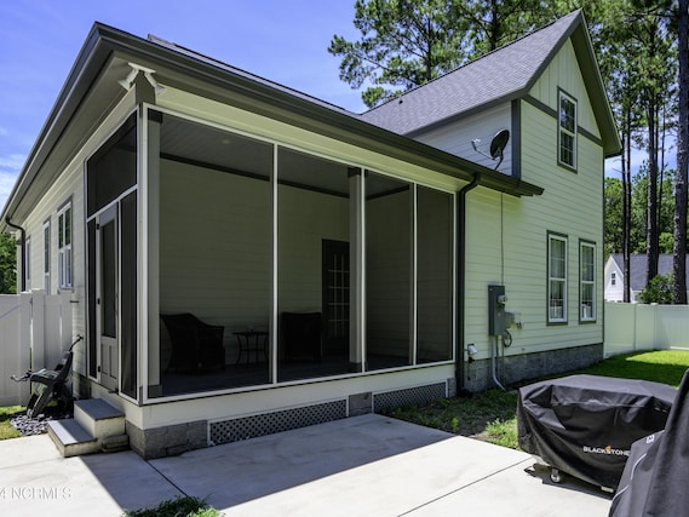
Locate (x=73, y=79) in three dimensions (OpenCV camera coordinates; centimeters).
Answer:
(-224, -148, 400)

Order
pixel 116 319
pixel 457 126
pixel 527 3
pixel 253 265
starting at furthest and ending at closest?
pixel 527 3
pixel 457 126
pixel 253 265
pixel 116 319

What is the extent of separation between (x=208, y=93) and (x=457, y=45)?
16.1m

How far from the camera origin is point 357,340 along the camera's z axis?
550 centimetres

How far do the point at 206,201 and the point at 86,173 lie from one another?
5.79 feet

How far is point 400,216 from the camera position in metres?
8.49

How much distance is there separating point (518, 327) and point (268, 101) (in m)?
5.69

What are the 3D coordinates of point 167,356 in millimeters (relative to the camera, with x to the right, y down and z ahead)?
(-2413, 1341, 6597)

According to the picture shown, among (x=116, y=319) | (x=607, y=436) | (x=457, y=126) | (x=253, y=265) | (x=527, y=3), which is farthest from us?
(x=527, y=3)

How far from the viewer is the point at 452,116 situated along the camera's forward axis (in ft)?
28.5

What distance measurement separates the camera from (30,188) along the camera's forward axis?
7653 mm

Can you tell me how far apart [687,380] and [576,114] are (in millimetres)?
9491

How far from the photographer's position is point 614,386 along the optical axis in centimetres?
328

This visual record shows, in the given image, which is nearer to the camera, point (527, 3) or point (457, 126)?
point (457, 126)

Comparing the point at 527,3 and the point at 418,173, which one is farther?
the point at 527,3

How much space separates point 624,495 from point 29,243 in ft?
39.9

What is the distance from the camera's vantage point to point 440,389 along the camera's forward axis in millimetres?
6482

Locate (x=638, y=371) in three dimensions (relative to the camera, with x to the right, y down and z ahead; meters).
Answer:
(5.84, 2.24, 9.45)

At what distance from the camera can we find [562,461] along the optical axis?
342 centimetres

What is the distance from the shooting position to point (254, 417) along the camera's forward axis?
4551 millimetres

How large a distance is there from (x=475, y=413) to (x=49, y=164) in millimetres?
6268

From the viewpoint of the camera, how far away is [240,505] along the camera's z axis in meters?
3.11

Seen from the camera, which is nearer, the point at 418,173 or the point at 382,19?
the point at 418,173
